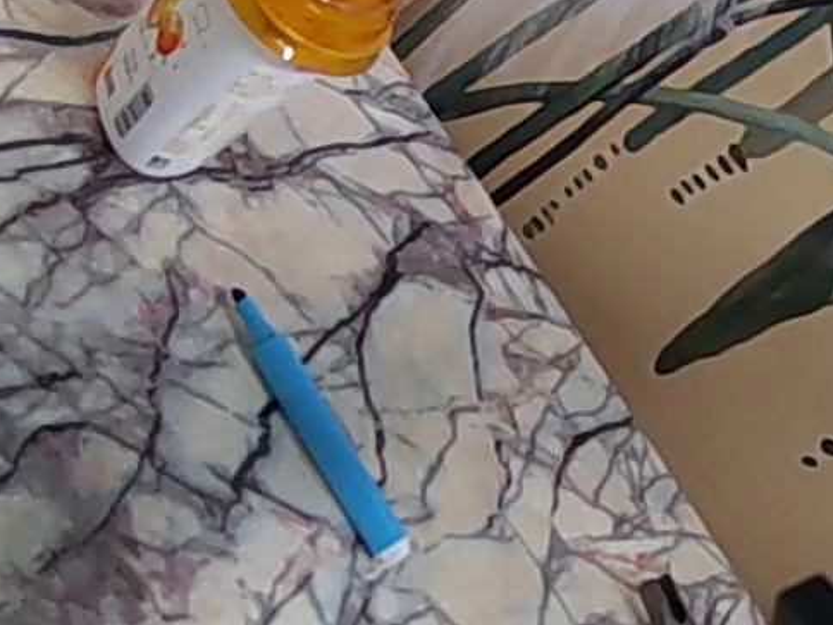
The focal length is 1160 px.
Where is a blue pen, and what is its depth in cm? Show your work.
Position in the image: (274, 357)
Edges: (234, 293), (398, 560)
Span in pixels = √((398 − 234)² + (560 − 293)²) = 313 px
Actual span ≈ 12.1 cm
Depth = focal length × actual span / span in pixels = 1160 × 12.1 / 313 = 44.8 cm
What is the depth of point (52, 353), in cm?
35.2
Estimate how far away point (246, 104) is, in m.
0.42
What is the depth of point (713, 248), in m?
0.73
